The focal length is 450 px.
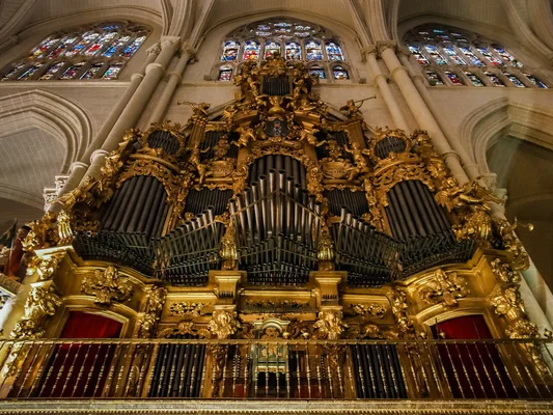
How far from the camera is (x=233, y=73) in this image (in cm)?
1424

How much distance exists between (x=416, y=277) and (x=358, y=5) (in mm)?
13265

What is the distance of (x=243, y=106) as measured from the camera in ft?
35.3

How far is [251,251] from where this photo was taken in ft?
21.2

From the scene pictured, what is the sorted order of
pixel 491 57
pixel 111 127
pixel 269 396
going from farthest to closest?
pixel 491 57 > pixel 111 127 > pixel 269 396

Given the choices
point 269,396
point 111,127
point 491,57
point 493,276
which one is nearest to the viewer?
point 269,396

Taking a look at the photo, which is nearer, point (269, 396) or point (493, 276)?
point (269, 396)

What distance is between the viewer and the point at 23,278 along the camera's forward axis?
661cm

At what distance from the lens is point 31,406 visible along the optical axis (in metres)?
4.14

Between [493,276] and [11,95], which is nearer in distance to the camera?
[493,276]

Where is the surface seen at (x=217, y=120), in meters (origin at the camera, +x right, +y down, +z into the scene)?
(-1.47, -2.15, 11.22)

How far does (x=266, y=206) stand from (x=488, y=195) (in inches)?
138

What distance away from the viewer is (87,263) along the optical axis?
6.27 m

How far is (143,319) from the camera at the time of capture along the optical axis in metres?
6.13

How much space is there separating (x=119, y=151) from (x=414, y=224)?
17.8 feet

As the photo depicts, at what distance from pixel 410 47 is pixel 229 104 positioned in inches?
331

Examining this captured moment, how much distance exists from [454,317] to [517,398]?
5.76 feet

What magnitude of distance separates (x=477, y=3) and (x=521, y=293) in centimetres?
1544

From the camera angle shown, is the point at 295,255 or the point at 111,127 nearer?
the point at 295,255

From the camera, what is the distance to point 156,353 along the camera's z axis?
5.57 m

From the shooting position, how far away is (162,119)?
36.3 ft

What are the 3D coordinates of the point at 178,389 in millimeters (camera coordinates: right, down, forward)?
(-1127, 2103, 5219)

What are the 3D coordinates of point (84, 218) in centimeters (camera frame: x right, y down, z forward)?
(-291, 17, 685)
